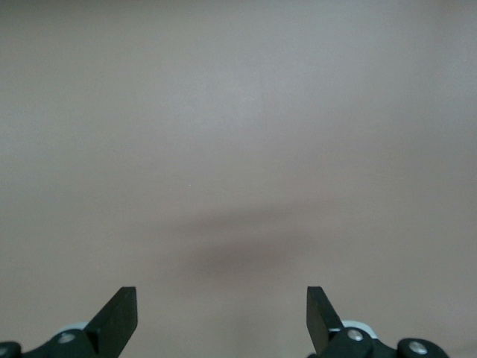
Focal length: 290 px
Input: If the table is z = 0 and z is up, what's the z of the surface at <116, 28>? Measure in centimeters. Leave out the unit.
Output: 0.0
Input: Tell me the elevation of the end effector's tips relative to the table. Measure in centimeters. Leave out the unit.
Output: 44.3
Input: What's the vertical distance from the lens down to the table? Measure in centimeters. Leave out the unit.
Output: 59.8
